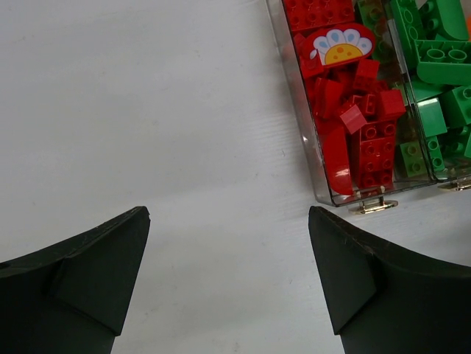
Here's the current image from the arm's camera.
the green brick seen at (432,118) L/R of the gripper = right
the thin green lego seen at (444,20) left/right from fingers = right by 185 millimetres
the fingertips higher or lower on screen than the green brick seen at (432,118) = lower
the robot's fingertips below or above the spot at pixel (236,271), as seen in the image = above
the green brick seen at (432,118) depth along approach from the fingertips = 114 millimetres
